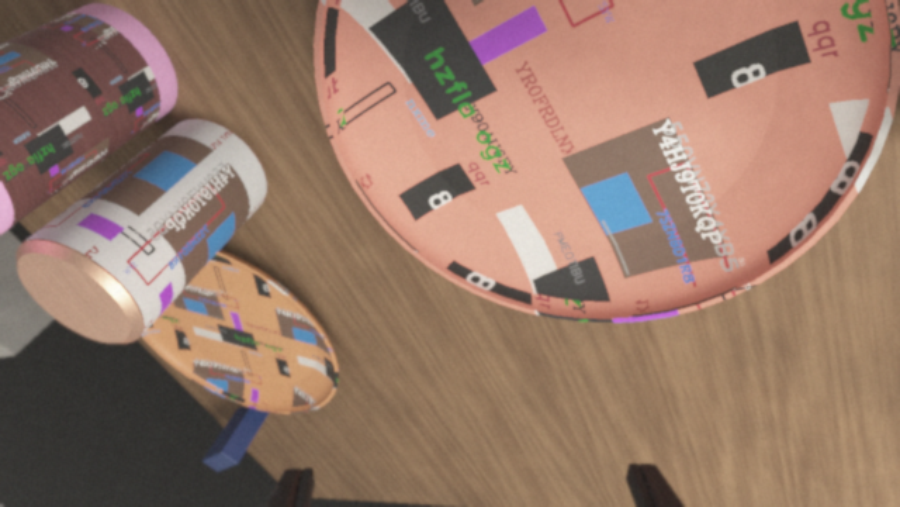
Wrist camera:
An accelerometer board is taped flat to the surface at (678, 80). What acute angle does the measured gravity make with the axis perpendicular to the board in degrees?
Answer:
0 deg
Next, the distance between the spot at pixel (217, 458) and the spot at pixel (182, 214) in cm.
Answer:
30.2 cm
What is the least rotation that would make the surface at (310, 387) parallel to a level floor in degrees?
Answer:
22 deg
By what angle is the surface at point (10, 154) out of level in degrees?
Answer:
90 deg
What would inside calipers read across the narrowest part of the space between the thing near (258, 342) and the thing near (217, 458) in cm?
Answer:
1.1 cm
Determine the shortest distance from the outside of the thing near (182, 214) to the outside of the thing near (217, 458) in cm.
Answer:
23.1 cm
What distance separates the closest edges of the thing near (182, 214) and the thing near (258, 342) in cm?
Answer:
2.9 cm
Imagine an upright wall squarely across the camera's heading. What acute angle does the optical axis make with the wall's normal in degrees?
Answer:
46 deg
